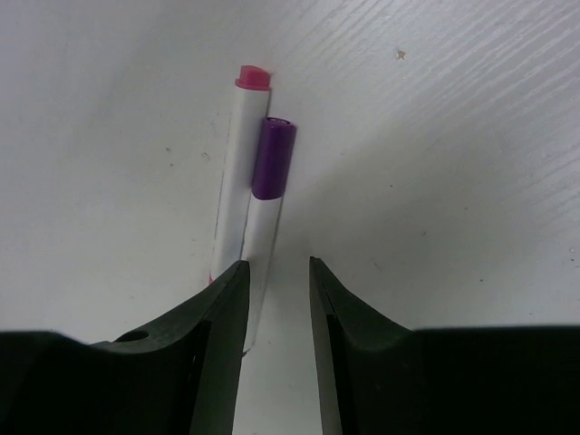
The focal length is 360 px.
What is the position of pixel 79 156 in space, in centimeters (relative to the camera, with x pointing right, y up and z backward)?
(-10.6, 3.2, -17.7)

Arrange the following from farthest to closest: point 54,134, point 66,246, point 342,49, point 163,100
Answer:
point 66,246 > point 54,134 > point 163,100 > point 342,49

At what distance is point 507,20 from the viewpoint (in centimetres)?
10.8

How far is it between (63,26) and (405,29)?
14.2 cm

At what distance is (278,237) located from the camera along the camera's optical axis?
0.161 m

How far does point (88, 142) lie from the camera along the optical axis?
0.172 metres

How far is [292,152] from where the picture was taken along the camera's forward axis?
14.4cm

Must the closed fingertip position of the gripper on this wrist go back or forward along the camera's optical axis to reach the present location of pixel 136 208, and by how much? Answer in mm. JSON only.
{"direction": "forward", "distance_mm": 30}

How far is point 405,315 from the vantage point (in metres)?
0.157

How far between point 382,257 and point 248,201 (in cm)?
6.2

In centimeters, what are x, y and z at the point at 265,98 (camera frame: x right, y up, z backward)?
(-1.0, 4.7, -13.7)

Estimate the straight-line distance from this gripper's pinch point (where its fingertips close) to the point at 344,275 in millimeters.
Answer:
30

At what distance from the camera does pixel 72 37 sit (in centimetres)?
15.4

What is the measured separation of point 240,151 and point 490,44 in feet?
0.306

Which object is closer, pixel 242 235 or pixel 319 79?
pixel 319 79

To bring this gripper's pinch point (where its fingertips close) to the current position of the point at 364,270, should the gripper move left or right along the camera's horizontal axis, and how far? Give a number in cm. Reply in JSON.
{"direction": "right", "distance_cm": 3.7}

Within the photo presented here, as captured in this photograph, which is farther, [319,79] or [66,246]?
[66,246]

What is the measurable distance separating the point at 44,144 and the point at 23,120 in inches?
0.61

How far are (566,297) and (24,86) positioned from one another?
254 millimetres

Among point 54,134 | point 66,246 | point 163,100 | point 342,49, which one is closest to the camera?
point 342,49

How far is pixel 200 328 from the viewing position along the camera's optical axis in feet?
0.258

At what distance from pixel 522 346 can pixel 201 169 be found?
0.145 meters

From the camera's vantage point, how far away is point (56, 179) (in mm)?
188

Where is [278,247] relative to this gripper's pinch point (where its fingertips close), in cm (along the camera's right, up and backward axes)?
(-0.1, 0.7, -1.4)

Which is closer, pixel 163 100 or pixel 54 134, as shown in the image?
pixel 163 100

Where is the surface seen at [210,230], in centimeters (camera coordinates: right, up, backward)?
(-3.8, -0.5, -17.0)

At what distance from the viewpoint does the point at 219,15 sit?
0.433ft
